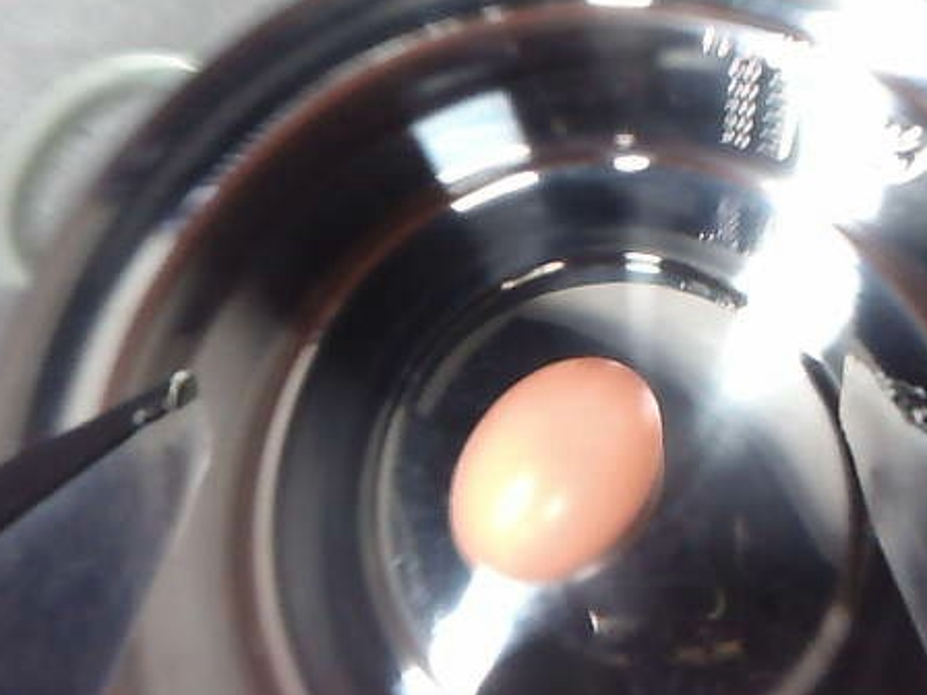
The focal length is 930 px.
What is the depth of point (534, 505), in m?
0.21
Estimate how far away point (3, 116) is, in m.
0.38
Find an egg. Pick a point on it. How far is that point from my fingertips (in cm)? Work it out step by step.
Where the fingertips would meet: at (533, 400), depth ~ 13.4 cm
Egg: at (557, 468), depth ~ 20.7 cm
Ahead = object depth - fingertip depth = 20.7 - 13.4 = 7.3 cm
Right of the fingertips ~ 0.5 cm
Down from the fingertips ~ 2.9 cm
Total distance = sqrt(ahead**2 + right**2 + down**2) = sqrt(7.3**2 + 0.5**2 + 2.9**2) = 7.9 cm
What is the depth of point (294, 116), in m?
0.21
